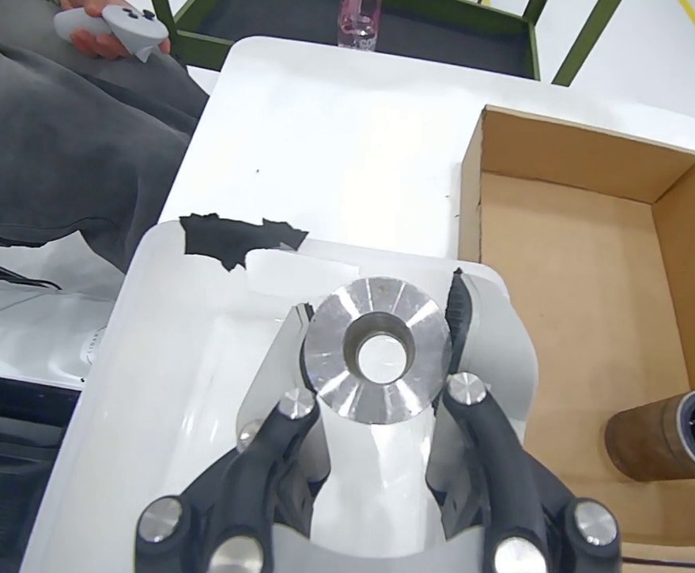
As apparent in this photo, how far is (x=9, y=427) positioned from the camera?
1.976 ft

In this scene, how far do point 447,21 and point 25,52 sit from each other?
760mm

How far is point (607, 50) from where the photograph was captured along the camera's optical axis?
1622 millimetres

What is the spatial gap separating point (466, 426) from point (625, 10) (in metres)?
2.74

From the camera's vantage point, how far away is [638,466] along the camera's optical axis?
0.719ft

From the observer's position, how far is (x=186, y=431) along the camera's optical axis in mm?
257

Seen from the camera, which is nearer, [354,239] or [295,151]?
[354,239]

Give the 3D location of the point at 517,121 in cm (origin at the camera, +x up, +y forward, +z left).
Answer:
(14.2, 31.1, -14.3)

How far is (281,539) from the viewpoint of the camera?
0.202ft

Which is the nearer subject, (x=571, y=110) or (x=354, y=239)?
(x=354, y=239)

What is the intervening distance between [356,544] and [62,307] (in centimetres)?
53.5

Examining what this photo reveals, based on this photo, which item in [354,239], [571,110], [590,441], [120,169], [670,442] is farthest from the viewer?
[120,169]

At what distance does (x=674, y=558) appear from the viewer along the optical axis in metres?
0.16

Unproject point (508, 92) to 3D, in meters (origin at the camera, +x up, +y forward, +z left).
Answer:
(0.227, 0.424, -0.185)

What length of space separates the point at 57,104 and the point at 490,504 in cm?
54.4

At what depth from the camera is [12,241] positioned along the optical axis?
481 mm

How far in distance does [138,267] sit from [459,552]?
198 millimetres

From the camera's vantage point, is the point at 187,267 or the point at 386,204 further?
the point at 386,204

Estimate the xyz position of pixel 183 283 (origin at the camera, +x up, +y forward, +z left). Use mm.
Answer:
(1, 248, 102)

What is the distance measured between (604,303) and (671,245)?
10.0cm

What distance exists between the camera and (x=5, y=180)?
1.385ft

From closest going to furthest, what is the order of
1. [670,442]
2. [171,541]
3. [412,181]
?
1. [171,541]
2. [670,442]
3. [412,181]

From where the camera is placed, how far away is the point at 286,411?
0.288 ft
